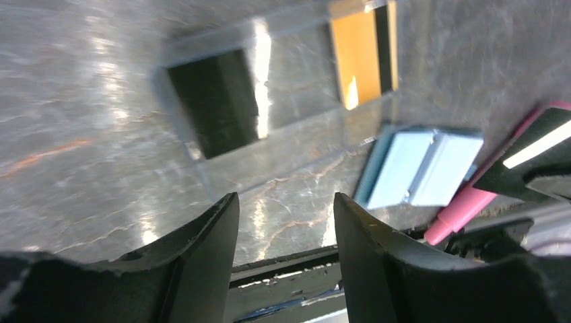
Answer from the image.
the point at column 435, row 288 z-depth (centimeters): 4.7
the point at column 516, row 171 / the point at column 398, row 52 distance (centimeters): 13.5
the point at column 244, row 217 depth (from camera) (centimeters): 29.5
the point at column 351, row 190 depth from viewpoint (centimeters): 33.0
deeper object, the point at column 516, row 171 vs the point at column 395, row 93: point at column 395, row 93
distance camera to the point at column 398, row 52 (centimeters): 26.0
measured depth of the point at column 462, row 73 (centimeters): 29.8
